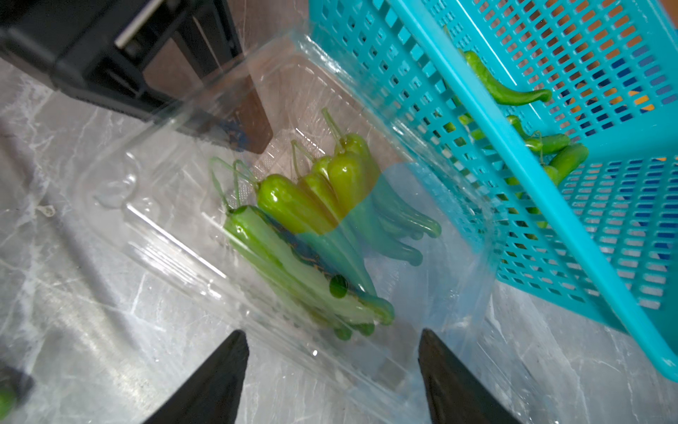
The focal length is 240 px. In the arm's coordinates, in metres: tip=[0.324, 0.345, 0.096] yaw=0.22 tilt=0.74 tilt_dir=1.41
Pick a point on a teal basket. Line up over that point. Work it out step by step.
Teal basket: at (596, 50)
Where the gripper would land: (296, 307)
Offset right in the image ≈ 0.276 m
Offset up in the image ≈ 0.221 m
Image right, in the arm's axes = (cos(yaw), sin(yaw)) = (cos(0.22), sin(0.22)) = (0.976, 0.218)
Image up, in the arm's axes = (-sin(yaw), cos(yaw)) = (-0.218, 0.976)
Move = offset right × image right + offset up × image up = 0.276 × (0.976, 0.218) + 0.221 × (-0.218, 0.976) = (0.221, 0.276) m
New position = tip + move = (0.324, 0.345) + (0.221, 0.276) = (0.545, 0.621) m
Distance to move = √(0.221² + 0.276²) = 0.354 m
Lined up before the move (within 0.02 m)? 0.354 ≥ 0.02, so no
